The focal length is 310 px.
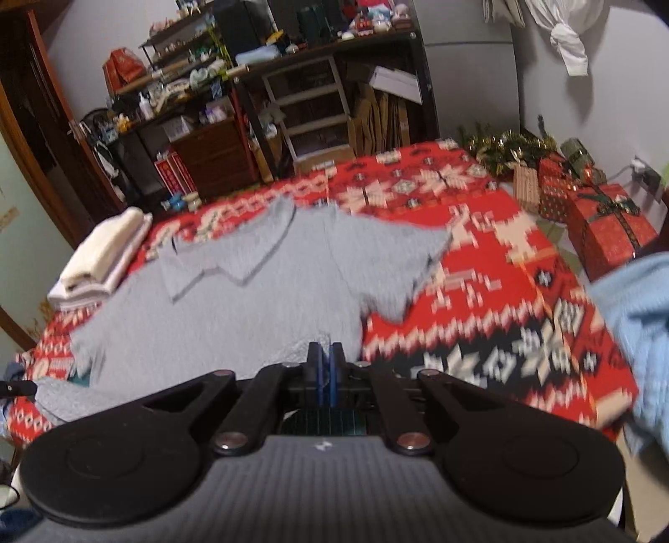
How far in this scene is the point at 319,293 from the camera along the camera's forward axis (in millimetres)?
369

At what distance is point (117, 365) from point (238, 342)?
0.222 metres

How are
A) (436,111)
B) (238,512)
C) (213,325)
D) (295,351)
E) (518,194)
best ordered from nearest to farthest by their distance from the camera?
1. (238,512)
2. (295,351)
3. (213,325)
4. (518,194)
5. (436,111)

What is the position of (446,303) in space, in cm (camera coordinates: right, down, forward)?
(13.2, 3.1, 31.2)

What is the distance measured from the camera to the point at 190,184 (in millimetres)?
2246

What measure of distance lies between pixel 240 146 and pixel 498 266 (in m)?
1.952

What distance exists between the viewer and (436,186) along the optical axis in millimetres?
476

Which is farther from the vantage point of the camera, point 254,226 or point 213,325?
point 254,226

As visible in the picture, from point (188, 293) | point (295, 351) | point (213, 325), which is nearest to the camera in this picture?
point (295, 351)

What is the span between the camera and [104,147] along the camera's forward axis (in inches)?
75.38

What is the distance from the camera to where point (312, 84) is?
1807mm

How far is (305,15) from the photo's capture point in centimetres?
134.6

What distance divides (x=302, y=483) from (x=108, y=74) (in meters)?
2.843

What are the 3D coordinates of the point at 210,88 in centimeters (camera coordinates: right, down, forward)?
(-75.5, -125.2, 171.2)

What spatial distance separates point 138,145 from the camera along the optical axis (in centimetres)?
221.2

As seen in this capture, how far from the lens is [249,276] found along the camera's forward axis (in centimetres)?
43.9

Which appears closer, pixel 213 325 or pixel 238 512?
pixel 238 512

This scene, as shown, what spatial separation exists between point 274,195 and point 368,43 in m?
1.339

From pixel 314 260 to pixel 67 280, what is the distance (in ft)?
1.895

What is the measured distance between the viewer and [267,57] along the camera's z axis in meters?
1.499

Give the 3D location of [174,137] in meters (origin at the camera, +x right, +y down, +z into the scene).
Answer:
(-1.092, -1.011, 1.922)

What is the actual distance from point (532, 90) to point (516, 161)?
0.530m
